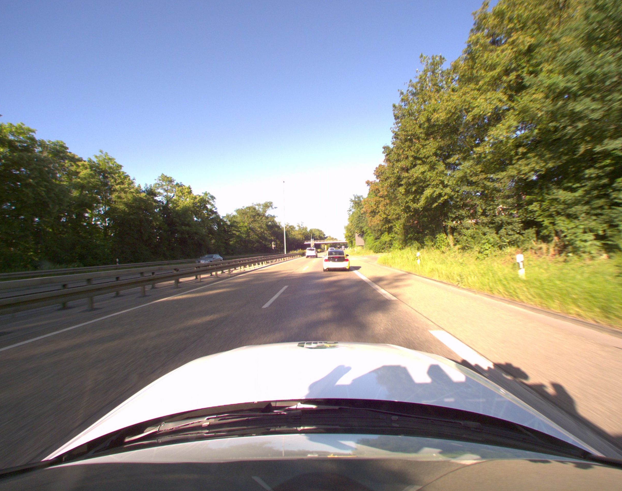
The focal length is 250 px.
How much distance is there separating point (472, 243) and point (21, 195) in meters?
30.8

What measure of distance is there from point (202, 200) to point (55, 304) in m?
43.1

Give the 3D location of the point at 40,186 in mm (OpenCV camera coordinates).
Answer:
(-20021, -4305, 18754)

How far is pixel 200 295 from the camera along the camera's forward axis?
879 centimetres

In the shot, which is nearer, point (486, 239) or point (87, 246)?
point (486, 239)

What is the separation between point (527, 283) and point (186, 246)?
4284 cm

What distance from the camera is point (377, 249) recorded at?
43656 mm

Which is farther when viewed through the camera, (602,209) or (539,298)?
(602,209)

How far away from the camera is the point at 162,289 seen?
11462 millimetres

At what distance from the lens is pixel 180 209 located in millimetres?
41598

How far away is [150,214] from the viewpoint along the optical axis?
29.7 meters

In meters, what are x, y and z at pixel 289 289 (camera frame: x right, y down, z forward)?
(-0.83, 1.71, 9.79)

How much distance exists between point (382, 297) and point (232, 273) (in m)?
13.1

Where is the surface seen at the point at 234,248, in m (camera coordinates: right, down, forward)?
(-19.09, 0.73, 62.57)

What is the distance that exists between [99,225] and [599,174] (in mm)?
40643

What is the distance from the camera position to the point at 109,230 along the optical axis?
29.2 meters

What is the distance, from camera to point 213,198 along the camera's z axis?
172 ft

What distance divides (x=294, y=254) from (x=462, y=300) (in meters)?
39.0

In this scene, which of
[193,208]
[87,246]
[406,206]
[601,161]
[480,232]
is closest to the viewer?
[601,161]

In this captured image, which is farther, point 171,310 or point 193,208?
point 193,208

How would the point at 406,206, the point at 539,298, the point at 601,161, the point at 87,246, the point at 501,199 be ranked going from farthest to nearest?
the point at 87,246
the point at 406,206
the point at 501,199
the point at 601,161
the point at 539,298

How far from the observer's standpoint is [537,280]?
6.12 metres

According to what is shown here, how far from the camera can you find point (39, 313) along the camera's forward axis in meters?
7.79
